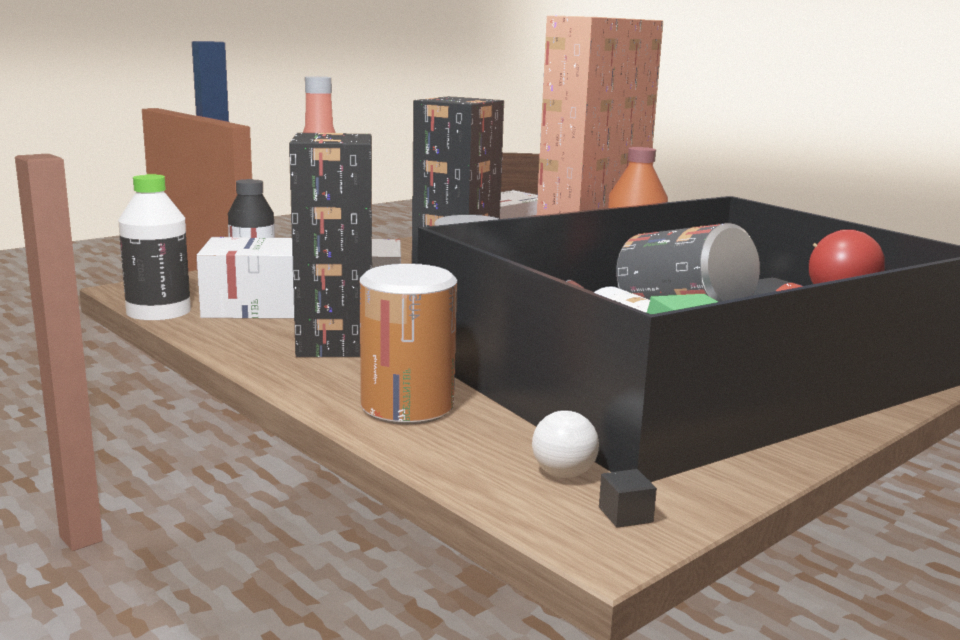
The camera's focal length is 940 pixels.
Q1. Depth of the ball at [565, 444] from the viewer, in cm? Number only.
A1. 61.7

Q2. Work out how far the spot at pixel [132, 371] is from the box at [329, 239]. (in cm) Number only.
A2. 263.3

Q3. How far does the camera sit from the can at [407, 343], in cm? Number only.
A3. 69.3

Q4. If I'm looking through this camera, how far away is the box at [329, 239], in cm? Number only.
A4. 82.0

Q5. Range to the spot at pixel [778, 387], in cm? Number only.
A5. 68.9

Q6. How far back from the lens is the spot at pixel [243, 299], in cm? Number only.
A6. 95.0

Q7. Could you estimate how far the spot at pixel [526, 211] is from the camera, in cm? Number only.
A7. 119.8

